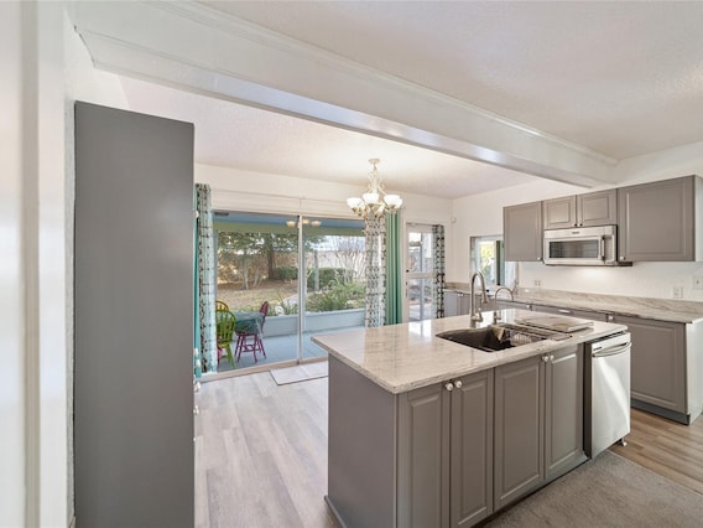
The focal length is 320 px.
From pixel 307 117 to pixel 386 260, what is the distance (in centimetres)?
340

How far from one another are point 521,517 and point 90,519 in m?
2.08

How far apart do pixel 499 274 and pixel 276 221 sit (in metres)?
3.65

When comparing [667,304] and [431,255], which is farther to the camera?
[431,255]

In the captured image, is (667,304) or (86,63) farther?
(667,304)

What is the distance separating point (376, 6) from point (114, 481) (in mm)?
2247

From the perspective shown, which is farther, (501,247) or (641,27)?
(501,247)

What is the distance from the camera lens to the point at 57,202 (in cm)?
71

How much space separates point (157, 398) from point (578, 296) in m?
4.52

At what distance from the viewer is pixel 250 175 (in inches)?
165

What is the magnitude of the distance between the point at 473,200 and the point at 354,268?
240 centimetres

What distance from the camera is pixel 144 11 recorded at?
1.45 m

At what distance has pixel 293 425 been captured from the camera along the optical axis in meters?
2.93

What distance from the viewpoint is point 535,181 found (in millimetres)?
4464

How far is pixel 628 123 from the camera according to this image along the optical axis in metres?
2.58

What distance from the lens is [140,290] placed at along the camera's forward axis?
129 cm

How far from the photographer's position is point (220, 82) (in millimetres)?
1646

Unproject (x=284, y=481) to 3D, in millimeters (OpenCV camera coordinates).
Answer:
(-456, 1495, 2211)

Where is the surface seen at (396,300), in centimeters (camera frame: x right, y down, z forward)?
(76, 60, 519)

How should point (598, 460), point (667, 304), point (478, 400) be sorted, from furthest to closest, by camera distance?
1. point (667, 304)
2. point (598, 460)
3. point (478, 400)

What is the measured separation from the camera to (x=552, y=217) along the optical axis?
386 centimetres

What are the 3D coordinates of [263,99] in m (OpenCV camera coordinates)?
(-0.48, -0.91, 1.78)

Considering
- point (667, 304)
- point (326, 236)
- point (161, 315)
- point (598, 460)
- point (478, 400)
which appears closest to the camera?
point (161, 315)
